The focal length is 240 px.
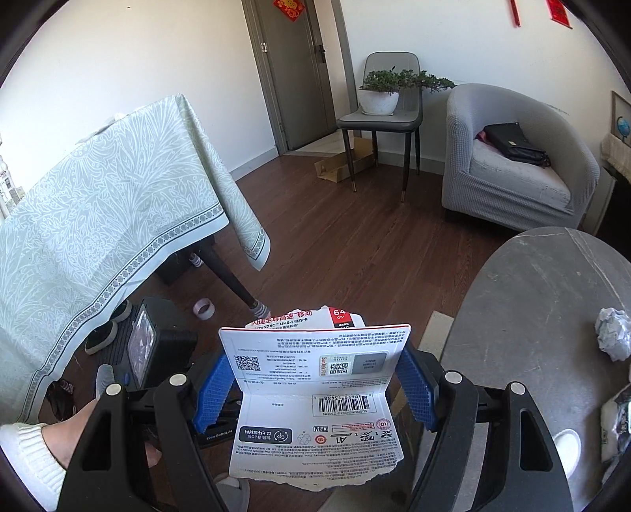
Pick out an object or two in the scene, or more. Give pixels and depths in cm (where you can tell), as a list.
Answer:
- folded white memory-card package (316, 394): 10.3 cm
- round grey table (532, 295)
- crumpled paper ball (613, 333)
- cloth-covered table (99, 221)

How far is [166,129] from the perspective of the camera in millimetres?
310

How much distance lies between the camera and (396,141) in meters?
1.42

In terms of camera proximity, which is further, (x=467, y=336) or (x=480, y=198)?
(x=480, y=198)

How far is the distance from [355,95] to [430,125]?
1.825 feet

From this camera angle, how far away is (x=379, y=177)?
1454 millimetres

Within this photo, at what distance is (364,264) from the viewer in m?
0.93

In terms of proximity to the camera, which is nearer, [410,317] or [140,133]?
[140,133]

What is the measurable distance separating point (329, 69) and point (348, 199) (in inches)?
76.42

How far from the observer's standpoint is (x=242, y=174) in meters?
1.90

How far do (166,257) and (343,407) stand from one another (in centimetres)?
44.6

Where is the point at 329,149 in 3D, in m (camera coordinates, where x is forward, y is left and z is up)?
(2.020, -0.131, 1.061)

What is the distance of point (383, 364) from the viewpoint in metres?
0.09

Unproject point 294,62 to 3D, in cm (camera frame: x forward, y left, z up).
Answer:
(169.5, 20.1, 194.6)

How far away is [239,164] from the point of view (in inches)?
73.12

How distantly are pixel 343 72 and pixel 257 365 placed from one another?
3012 mm

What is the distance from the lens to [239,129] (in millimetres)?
1703

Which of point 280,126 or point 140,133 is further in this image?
point 280,126
